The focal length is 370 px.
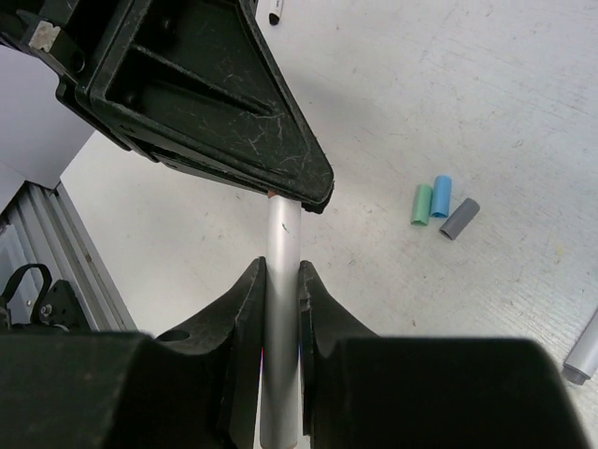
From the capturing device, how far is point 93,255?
1.509 ft

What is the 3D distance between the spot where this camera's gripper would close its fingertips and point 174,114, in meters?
0.071

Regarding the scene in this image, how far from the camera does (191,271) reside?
1.228ft

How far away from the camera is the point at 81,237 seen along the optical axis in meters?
0.488

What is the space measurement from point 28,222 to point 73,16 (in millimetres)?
576

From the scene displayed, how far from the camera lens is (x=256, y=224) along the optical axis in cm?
35.4

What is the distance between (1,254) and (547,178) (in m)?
0.715

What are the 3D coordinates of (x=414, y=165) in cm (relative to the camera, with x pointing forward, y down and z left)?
(29.8, -5.3, -9.4)

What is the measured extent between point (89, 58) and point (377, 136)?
9.83 inches

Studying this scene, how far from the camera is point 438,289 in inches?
10.26

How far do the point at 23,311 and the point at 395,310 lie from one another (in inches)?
19.42

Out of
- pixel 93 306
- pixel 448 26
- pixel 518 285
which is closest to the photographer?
pixel 518 285

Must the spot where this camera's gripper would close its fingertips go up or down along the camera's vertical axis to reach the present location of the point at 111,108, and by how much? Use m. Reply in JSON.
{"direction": "up", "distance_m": 0.054}

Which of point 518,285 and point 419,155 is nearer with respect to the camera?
point 518,285

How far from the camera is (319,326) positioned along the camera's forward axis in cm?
8.3

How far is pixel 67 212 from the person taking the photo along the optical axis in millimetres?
526

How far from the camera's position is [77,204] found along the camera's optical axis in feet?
1.673

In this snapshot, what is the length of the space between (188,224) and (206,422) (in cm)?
35.3

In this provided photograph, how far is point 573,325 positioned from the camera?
0.721ft

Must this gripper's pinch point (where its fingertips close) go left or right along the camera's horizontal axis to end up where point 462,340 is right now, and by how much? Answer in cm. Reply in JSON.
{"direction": "right", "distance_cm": 2.2}

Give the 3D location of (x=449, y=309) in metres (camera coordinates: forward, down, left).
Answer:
(0.253, 0.055, -0.105)

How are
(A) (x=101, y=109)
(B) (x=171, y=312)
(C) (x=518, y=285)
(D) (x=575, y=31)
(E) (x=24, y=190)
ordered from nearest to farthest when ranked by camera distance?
1. (A) (x=101, y=109)
2. (C) (x=518, y=285)
3. (D) (x=575, y=31)
4. (B) (x=171, y=312)
5. (E) (x=24, y=190)

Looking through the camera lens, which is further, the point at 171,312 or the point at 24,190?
the point at 24,190

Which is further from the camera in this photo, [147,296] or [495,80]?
[147,296]

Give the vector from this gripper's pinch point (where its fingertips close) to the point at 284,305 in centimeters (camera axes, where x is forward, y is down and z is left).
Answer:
(-1.9, 1.0, -0.1)

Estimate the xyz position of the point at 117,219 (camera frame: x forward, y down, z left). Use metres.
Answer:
(0.457, -0.013, 0.229)

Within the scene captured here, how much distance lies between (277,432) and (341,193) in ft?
0.738
